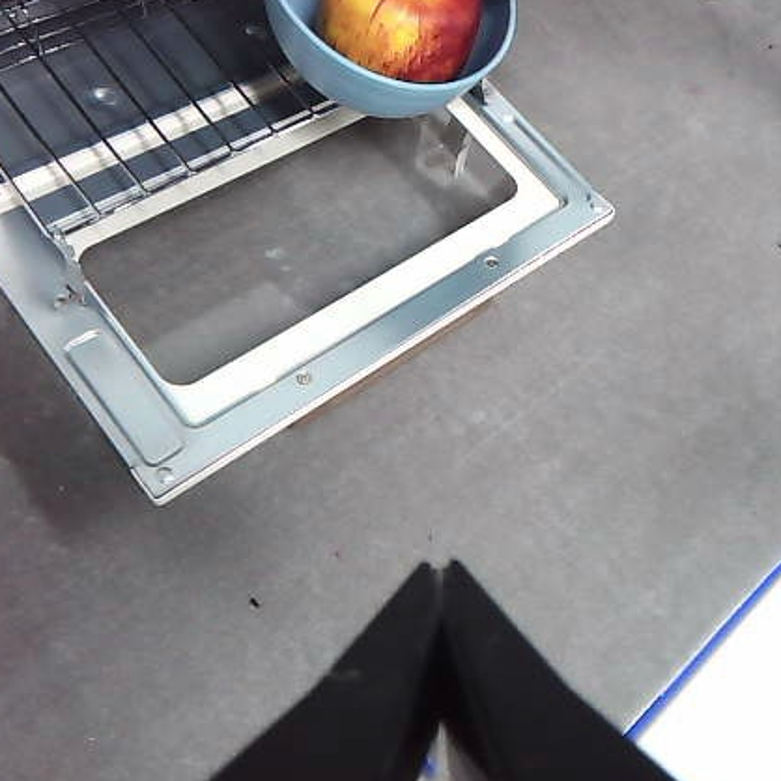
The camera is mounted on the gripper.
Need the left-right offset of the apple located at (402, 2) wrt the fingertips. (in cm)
2.0 cm to the left
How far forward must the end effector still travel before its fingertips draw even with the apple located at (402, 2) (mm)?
336 mm
